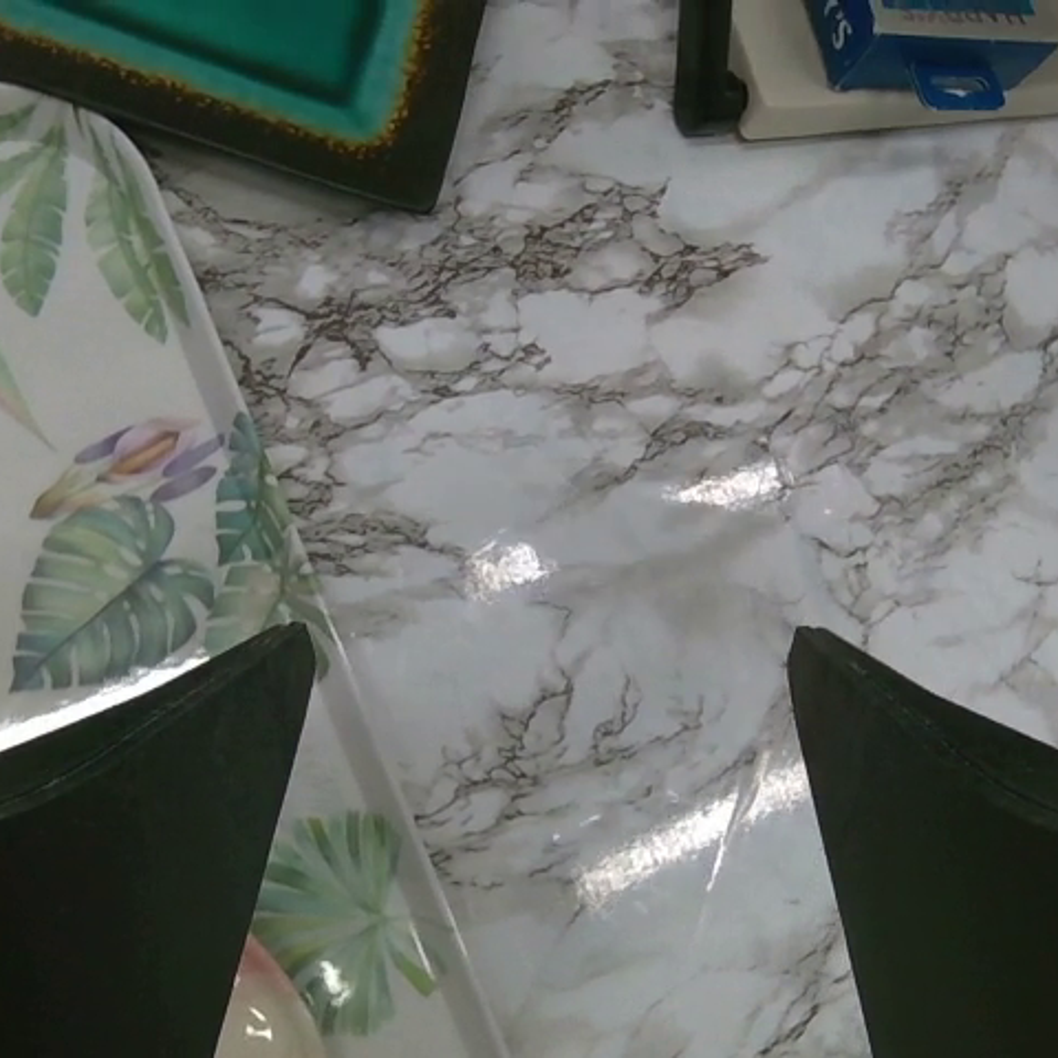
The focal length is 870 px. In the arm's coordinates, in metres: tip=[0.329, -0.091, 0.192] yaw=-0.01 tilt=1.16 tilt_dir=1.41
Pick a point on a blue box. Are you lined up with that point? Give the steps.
Blue box: at (959, 54)
Where the gripper would land if it went straight down: (414, 710)
Offset right in the picture ≈ 0.222 m
Offset up in the picture ≈ 0.292 m
Picture right, in the arm's axes = (cos(yaw), sin(yaw)) = (cos(-0.01), sin(-0.01)) = (1.000, -0.010)
Picture up, in the arm's axes = (-sin(yaw), cos(yaw)) = (0.010, 1.000)
Move = offset right * picture right + offset up * picture up = 0.222 * (1.000, -0.010) + 0.292 * (0.010, 1.000) = (0.225, 0.290) m
New position = tip + move = (0.329, -0.091) + (0.225, 0.290) = (0.554, 0.199) m
Distance to move = sqrt(0.225^2 + 0.290^2) = 0.367 m
Lined up (within 0.02 m)? 0.367 >= 0.02, so no
